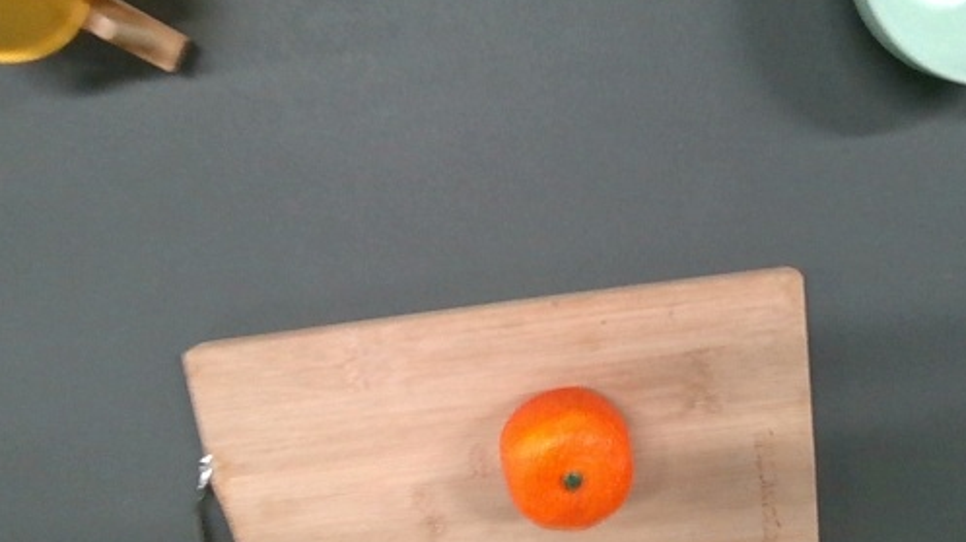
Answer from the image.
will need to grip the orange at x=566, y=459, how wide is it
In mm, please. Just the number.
62
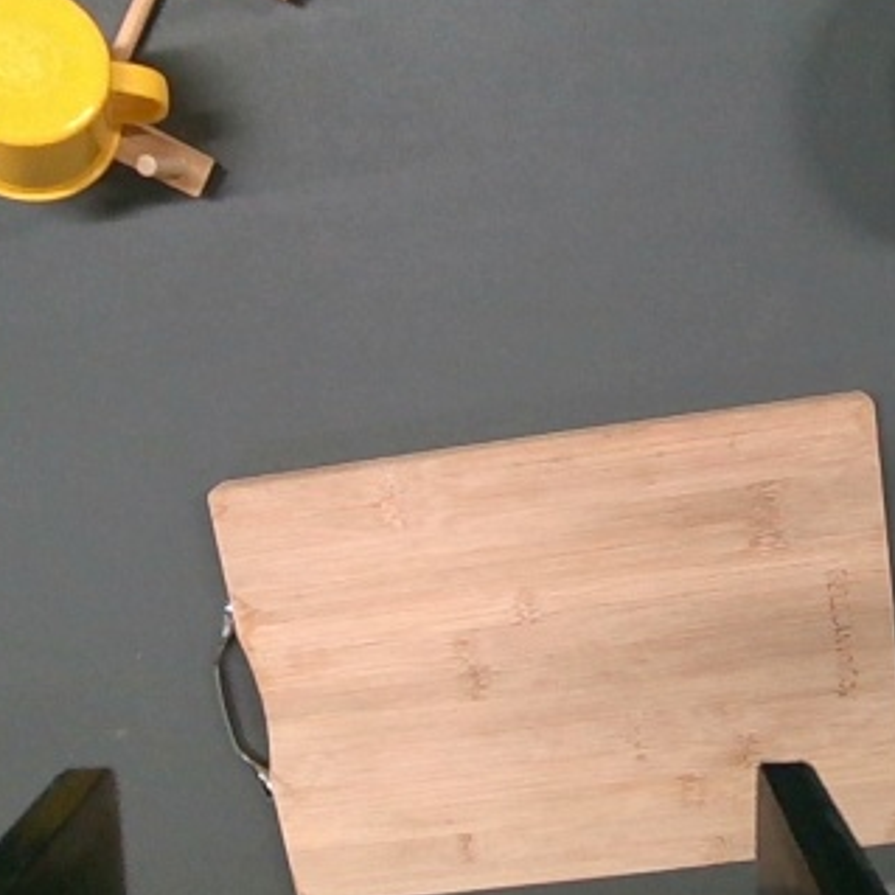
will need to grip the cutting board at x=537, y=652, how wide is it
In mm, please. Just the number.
323
